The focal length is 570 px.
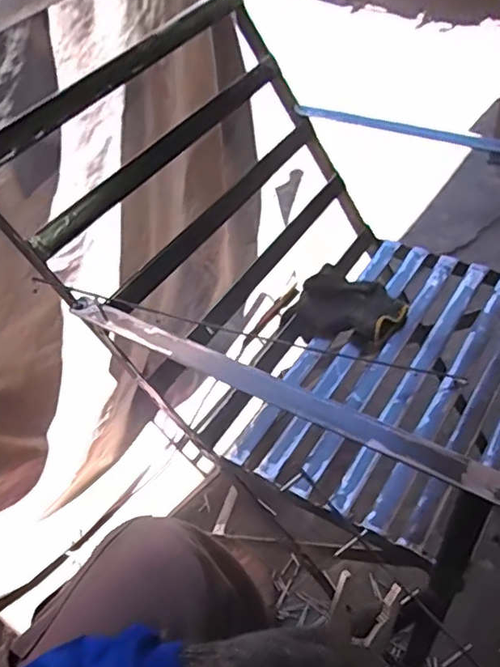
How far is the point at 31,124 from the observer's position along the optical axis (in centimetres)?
53.7

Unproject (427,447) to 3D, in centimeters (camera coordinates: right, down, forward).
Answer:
(12.3, 8.3, 39.1)

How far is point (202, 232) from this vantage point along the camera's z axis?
2.088 ft

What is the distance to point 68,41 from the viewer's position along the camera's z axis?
0.76 meters

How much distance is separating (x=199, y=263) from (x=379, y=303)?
523 millimetres

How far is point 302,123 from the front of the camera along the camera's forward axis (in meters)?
0.77

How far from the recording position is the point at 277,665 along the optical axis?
11.95 inches

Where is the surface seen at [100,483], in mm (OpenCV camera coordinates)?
(-274, 285, 1013)

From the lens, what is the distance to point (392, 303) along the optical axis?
724 mm

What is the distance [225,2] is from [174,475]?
0.73 m

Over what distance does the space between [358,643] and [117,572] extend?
0.18m

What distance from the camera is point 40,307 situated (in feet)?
2.86

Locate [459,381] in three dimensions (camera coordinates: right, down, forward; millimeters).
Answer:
(229, 61, 630)

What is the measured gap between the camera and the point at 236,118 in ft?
4.11

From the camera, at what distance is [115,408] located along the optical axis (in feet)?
3.18
